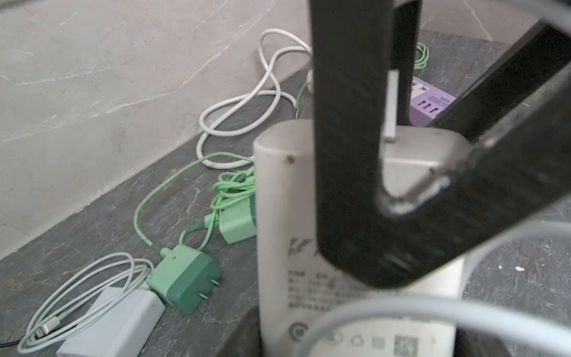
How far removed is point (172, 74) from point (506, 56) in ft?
1.68

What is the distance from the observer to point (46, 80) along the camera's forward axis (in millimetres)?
454

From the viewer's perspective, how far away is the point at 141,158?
1.795ft

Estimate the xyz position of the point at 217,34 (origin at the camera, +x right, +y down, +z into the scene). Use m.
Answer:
(-0.099, -0.206, 0.544)

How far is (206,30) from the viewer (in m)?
0.53

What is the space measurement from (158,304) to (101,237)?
5.83 inches

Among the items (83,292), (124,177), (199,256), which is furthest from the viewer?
(124,177)

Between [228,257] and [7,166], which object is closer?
[228,257]

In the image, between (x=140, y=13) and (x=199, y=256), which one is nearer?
(x=199, y=256)

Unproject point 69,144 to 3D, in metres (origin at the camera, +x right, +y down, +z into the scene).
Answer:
(-0.253, -0.044, 0.493)

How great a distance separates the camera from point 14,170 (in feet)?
1.55

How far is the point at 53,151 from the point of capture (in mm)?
486

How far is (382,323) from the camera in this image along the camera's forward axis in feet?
0.25

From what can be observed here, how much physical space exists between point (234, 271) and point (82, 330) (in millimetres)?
112

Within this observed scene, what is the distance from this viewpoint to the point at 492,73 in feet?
0.25

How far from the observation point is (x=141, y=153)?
0.55 metres

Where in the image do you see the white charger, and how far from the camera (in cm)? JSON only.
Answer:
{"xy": [382, 355], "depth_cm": 7.8}

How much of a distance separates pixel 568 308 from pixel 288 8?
56.0 centimetres
